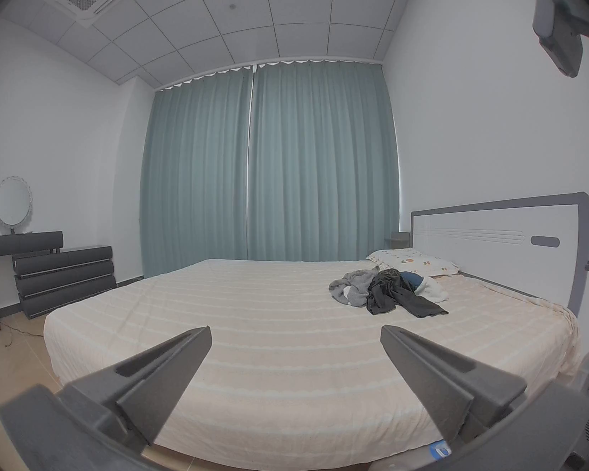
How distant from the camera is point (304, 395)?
0.279 meters

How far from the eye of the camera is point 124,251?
187.2 cm

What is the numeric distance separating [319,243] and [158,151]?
96.81 inches

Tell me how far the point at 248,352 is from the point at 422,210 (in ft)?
5.474

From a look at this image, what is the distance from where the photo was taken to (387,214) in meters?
1.922

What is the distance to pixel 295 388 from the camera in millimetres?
297

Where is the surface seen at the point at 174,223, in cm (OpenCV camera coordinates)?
(-151.2, -16.3, 207.8)

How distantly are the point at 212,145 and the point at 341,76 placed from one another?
1.807 meters

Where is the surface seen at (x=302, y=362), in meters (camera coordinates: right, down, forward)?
(0.018, 0.296, 0.378)

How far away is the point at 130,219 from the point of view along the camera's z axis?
195.3cm

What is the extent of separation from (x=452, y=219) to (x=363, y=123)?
1472mm

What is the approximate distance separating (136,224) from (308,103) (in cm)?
272.6

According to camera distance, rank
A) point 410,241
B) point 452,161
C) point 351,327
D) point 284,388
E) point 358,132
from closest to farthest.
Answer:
point 284,388, point 351,327, point 452,161, point 410,241, point 358,132

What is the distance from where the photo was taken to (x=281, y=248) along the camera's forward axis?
1.996 metres

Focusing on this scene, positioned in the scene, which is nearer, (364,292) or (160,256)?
(364,292)

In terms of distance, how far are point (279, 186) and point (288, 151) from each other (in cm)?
40.7

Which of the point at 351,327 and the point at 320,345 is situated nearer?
the point at 320,345

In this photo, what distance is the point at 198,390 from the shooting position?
0.266m

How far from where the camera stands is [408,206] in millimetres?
1705

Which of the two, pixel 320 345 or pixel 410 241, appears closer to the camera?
pixel 320 345

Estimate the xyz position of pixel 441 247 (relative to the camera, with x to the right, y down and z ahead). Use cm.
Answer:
(108.1, 8.4, 113.5)

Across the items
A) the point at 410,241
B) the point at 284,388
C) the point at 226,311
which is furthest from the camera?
the point at 410,241

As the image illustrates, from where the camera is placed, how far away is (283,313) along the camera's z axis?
24.80 inches
